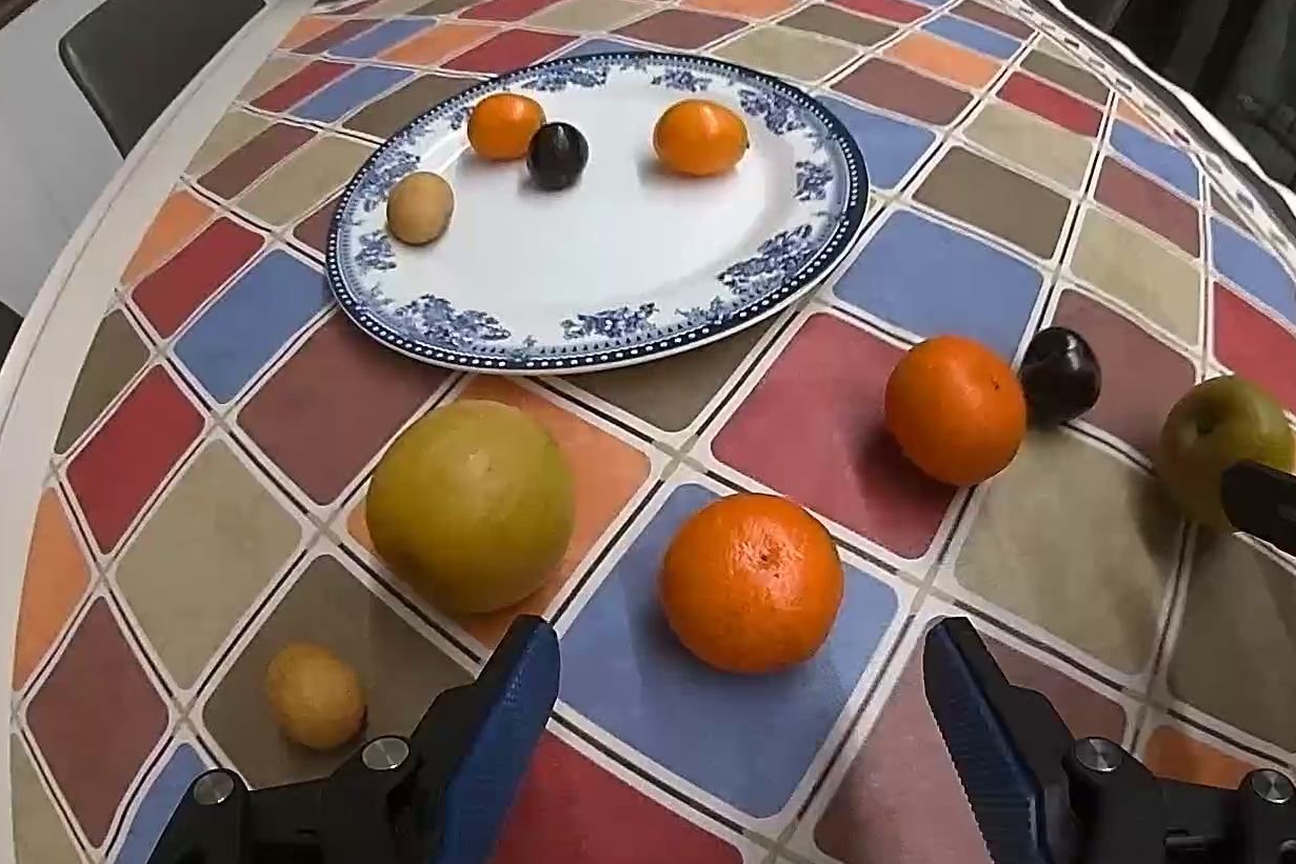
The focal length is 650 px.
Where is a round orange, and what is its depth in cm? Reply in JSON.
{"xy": [751, 581], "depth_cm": 13.0}
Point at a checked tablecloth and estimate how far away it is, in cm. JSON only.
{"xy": [971, 270], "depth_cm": 23.0}
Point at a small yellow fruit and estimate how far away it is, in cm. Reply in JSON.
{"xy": [315, 696], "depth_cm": 11.8}
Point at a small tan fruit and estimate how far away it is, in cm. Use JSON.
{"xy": [420, 205], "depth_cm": 20.7}
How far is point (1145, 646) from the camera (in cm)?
15.6
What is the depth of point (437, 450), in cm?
12.6
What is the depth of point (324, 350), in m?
0.195
